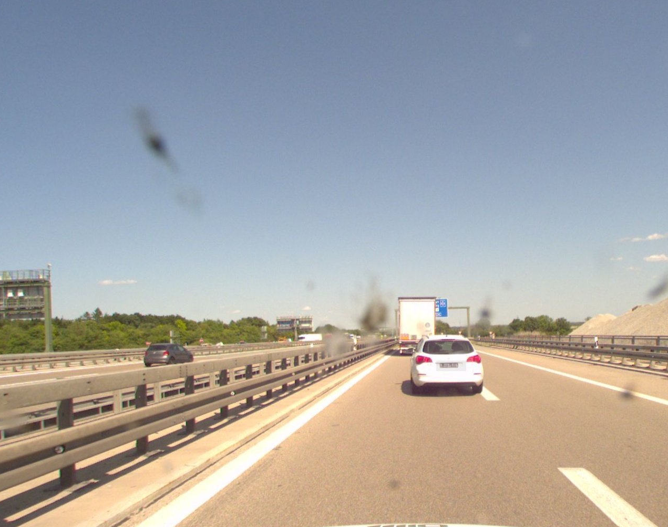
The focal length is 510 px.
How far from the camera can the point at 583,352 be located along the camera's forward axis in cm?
2526

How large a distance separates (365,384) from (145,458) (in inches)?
377

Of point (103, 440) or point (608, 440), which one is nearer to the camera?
point (103, 440)

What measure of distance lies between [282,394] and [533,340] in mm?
30011

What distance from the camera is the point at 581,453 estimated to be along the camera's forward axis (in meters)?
5.65

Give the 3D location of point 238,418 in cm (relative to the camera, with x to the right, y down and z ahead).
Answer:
(-162, 268, 892)

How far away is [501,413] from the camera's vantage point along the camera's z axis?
8.93 metres

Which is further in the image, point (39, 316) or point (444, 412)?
point (39, 316)

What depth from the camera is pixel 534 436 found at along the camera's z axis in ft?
22.1

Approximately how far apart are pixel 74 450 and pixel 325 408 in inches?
248

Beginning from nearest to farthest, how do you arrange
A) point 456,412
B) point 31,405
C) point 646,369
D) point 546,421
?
point 31,405 < point 546,421 < point 456,412 < point 646,369

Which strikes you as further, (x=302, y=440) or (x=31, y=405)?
(x=302, y=440)

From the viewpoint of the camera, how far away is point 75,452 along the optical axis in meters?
4.59

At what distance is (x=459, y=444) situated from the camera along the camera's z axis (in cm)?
651

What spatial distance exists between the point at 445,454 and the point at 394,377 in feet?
37.7

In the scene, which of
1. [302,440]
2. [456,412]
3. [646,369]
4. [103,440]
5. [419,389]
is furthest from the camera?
[646,369]

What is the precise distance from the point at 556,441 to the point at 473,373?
14.8ft

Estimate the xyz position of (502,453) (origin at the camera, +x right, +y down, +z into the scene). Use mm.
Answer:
(2108, 2325, 5904)

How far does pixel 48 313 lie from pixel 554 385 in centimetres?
6025

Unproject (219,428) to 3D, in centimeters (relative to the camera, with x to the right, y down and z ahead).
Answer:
(-175, 256, 802)

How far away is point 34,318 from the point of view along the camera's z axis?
61704mm

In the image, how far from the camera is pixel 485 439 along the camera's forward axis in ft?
22.1

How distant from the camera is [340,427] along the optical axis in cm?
812
